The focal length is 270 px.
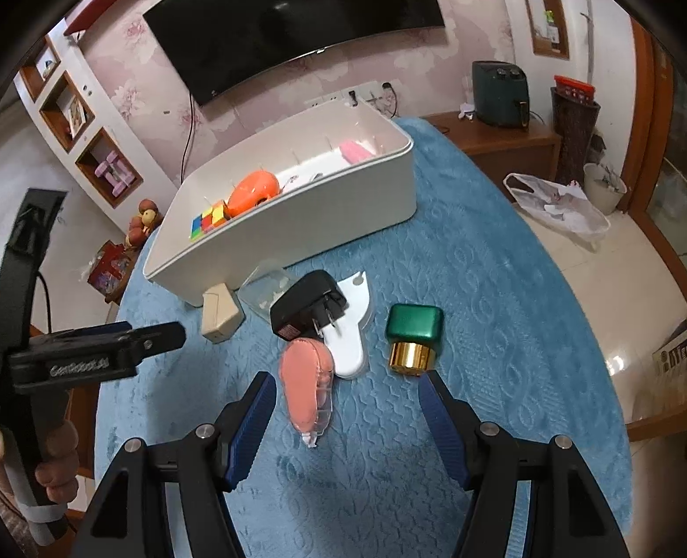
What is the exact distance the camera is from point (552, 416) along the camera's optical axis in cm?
12.4

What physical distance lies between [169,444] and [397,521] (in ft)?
0.49

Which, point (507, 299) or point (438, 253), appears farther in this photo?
point (438, 253)

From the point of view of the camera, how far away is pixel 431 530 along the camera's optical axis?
0.357 ft

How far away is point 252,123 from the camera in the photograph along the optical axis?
102.2 centimetres

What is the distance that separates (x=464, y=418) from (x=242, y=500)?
19.8 cm

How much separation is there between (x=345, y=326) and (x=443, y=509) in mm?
151

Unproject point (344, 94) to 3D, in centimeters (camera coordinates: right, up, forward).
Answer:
(0.2, 81.2, 98.8)

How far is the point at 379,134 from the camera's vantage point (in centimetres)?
30.5

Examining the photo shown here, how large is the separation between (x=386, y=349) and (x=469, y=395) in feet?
0.23

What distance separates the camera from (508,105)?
0.78 metres

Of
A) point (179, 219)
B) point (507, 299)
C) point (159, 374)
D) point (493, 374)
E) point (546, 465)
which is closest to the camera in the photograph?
point (546, 465)

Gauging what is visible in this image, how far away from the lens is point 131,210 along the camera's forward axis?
105.9 centimetres

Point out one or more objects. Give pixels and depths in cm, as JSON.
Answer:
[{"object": "black plug adapter", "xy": [307, 309], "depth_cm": 19.1}, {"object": "pink correction tape", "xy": [307, 386], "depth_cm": 17.3}, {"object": "dark appliance", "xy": [499, 99], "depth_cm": 77.9}, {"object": "wooden cabinet", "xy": [497, 140], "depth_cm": 83.0}, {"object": "plastic bag", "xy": [558, 202], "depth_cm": 89.5}, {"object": "green-and-gold cap", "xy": [414, 338], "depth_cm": 16.1}]

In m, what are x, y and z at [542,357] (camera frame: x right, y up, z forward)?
(0.143, -0.052, 0.150)

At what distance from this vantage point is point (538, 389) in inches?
5.47

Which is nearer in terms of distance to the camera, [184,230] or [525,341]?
[525,341]

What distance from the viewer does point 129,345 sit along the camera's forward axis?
9.5 centimetres
